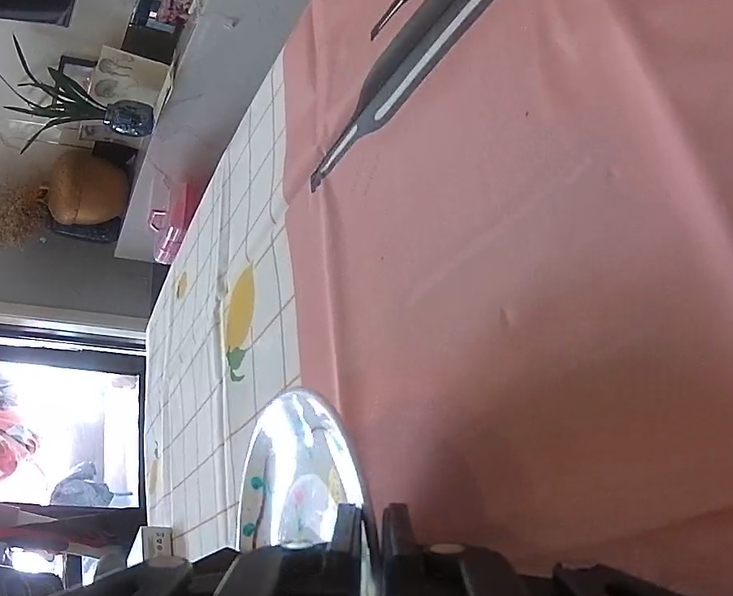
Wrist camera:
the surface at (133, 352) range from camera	2774 mm.
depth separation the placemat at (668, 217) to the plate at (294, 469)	52 mm.
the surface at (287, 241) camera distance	370 mm.
